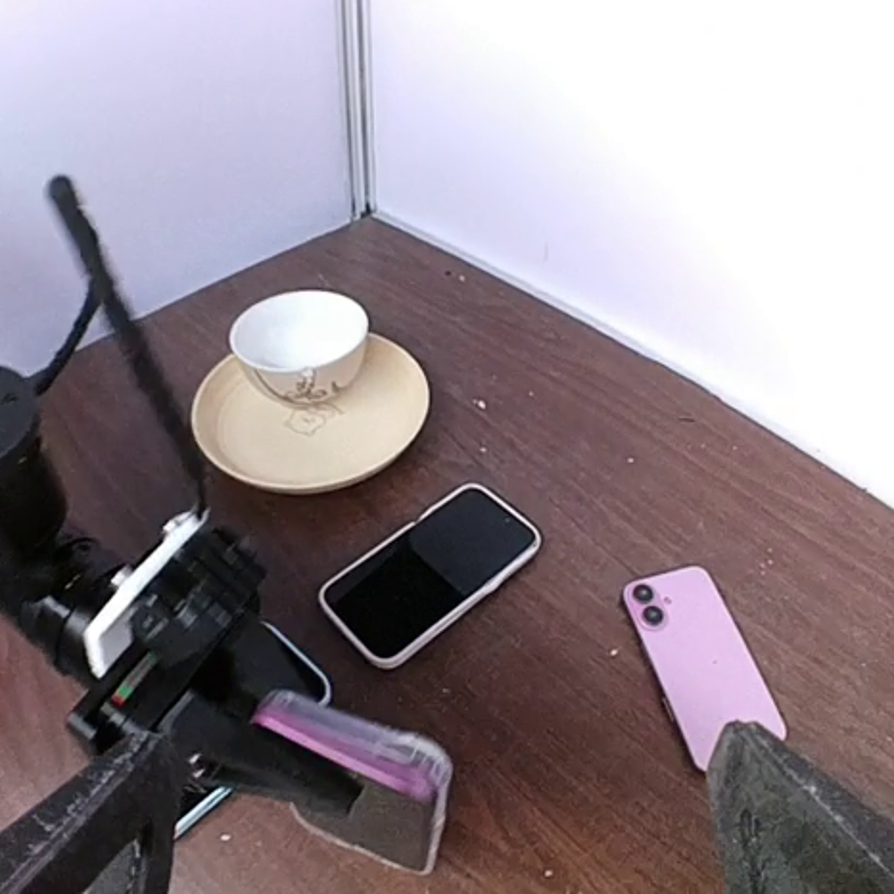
1. How much more must the gripper move forward for its fingers to be level with the phone at 449,559?
[A] 30 cm
[B] 62 cm
A
